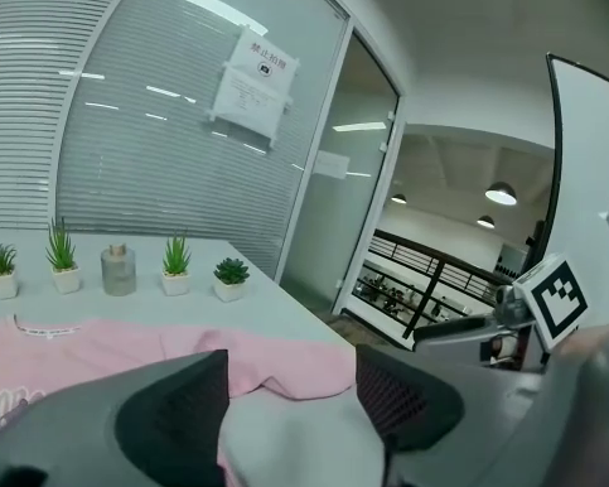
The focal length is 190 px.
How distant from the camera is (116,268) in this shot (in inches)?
9.55

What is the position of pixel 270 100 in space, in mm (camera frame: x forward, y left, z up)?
(766, 146, 668)

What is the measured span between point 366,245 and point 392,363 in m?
1.861

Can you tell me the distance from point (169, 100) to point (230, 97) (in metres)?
0.240

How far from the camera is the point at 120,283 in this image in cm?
25.0

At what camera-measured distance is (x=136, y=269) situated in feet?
1.150

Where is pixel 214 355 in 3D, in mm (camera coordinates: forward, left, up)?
(73, 40, -51)

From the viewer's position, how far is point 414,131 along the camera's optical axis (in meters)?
1.767

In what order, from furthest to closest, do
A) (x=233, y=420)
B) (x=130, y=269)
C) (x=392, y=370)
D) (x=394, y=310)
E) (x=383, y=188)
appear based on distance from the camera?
(x=394, y=310)
(x=383, y=188)
(x=130, y=269)
(x=233, y=420)
(x=392, y=370)

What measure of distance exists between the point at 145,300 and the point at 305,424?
0.332m

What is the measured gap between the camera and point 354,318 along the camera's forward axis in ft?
6.201

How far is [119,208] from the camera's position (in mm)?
513

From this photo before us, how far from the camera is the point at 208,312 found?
12.30 inches

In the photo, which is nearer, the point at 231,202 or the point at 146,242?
the point at 146,242

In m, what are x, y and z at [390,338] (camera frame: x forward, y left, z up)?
(1.599, -0.822, -0.885)

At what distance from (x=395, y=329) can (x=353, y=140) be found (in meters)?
1.797

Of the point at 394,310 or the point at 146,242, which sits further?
the point at 394,310

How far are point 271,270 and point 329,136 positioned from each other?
110.1 centimetres

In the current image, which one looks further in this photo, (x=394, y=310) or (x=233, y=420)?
(x=394, y=310)

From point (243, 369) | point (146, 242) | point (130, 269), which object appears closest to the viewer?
point (243, 369)

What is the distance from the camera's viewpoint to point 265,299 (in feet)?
1.386

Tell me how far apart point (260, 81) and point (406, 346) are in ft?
7.050

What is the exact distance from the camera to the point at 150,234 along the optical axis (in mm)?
622
